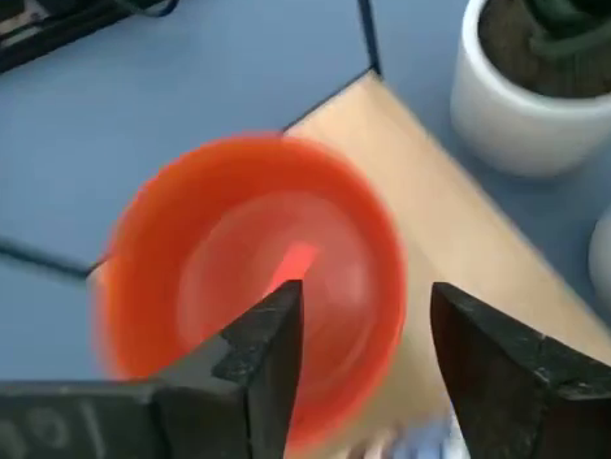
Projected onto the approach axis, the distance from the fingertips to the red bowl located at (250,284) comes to 8 cm.
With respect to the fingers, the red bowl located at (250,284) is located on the left.
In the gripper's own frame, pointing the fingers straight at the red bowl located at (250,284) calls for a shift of 5 cm to the left and 4 cm down.
